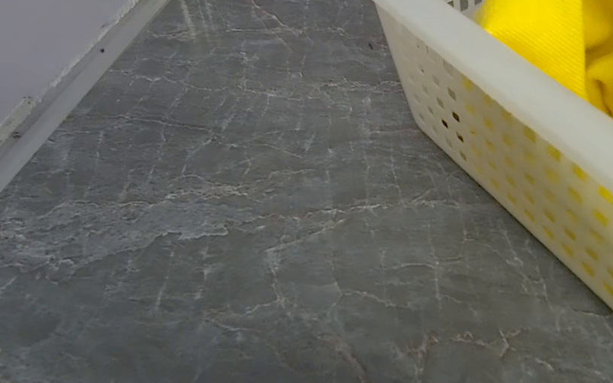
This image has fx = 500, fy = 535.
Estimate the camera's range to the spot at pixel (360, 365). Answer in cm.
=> 19.5
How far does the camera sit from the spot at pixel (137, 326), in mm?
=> 221
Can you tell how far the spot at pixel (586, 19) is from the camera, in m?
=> 0.156
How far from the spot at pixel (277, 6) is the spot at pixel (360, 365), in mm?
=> 250
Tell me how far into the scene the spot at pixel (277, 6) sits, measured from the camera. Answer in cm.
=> 36.1
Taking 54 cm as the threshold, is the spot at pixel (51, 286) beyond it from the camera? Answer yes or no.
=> No
